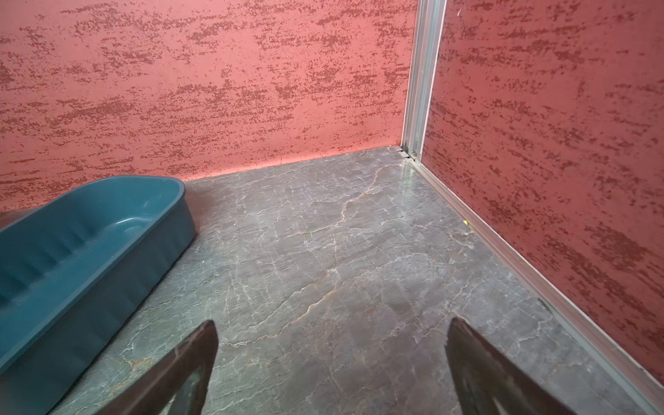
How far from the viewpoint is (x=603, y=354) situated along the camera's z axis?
216 millimetres

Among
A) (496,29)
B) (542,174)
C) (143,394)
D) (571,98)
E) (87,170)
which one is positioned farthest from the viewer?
(87,170)

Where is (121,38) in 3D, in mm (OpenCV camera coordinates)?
(-286, -212, 323)

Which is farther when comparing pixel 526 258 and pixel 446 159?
pixel 446 159

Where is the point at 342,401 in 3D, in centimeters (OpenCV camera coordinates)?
(1.1, 13.4, 16.7)

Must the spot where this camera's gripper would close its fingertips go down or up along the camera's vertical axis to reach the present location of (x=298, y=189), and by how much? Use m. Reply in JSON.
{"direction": "up", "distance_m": 0.068}

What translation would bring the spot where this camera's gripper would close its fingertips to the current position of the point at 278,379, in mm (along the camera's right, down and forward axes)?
(-37, 78, 86)

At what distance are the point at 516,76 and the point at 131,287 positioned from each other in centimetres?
46.1

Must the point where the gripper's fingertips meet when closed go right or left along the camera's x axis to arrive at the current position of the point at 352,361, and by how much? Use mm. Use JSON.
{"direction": "right", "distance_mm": 21}

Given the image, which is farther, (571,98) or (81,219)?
(81,219)

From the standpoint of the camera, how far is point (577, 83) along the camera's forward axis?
220 mm

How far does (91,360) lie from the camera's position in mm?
191

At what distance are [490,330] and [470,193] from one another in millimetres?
240

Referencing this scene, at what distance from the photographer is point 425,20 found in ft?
1.259

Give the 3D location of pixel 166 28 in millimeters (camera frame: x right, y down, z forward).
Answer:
(-227, -228, 327)

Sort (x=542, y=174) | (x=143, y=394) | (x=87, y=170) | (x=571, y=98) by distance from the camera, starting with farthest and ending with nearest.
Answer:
(x=87, y=170), (x=542, y=174), (x=571, y=98), (x=143, y=394)

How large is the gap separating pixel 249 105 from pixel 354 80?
0.630ft

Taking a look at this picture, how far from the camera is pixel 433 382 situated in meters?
0.171

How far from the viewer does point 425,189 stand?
34.8cm

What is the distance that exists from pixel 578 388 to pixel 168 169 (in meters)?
0.578

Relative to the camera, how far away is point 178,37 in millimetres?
336

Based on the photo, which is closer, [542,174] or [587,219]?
[587,219]

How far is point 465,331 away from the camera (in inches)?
3.15

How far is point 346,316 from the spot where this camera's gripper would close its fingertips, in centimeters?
13.0

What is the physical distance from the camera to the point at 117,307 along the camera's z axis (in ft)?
0.676

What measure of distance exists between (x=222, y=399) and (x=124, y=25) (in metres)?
0.437

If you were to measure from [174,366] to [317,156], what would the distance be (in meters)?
0.425
